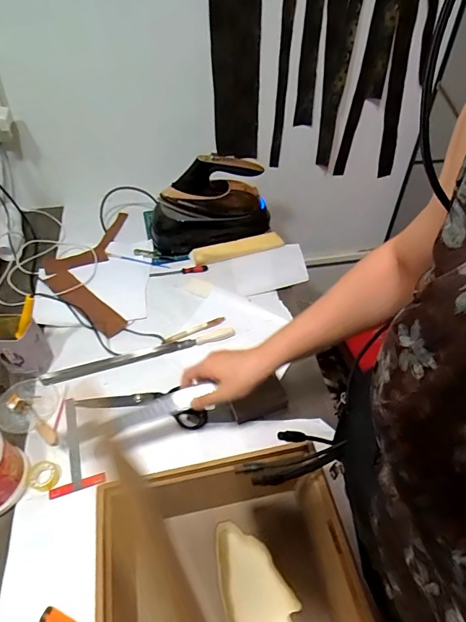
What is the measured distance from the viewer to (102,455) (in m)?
0.641

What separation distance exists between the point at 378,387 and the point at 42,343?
61.2 centimetres

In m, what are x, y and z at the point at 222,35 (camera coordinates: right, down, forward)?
(-0.024, -0.619, 0.915)

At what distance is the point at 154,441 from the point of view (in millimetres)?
668

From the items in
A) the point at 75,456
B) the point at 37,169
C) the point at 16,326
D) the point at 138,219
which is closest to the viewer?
the point at 75,456

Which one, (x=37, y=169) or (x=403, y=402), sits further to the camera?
(x=37, y=169)

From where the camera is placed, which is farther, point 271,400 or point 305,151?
point 305,151

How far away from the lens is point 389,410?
0.264 meters

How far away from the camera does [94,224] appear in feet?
3.972

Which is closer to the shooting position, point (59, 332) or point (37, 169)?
point (59, 332)

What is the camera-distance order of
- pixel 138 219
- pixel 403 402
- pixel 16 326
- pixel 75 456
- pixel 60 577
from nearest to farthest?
pixel 403 402, pixel 60 577, pixel 75 456, pixel 16 326, pixel 138 219

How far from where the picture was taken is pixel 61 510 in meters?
0.603

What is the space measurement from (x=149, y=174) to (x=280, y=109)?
431 mm

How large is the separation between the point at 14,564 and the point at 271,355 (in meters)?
0.456

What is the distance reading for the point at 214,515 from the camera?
1.815ft

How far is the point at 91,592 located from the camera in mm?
539

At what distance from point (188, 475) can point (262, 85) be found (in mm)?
920

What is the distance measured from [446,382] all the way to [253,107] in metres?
0.967

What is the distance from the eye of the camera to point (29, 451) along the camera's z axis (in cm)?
65.2

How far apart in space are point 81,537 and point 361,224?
114.4 centimetres

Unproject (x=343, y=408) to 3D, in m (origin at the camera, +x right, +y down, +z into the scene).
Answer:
(0.123, 0.108, 0.452)

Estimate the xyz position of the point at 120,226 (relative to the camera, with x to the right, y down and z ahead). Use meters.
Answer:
(-0.281, -0.210, 1.017)

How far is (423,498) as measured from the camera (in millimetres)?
236
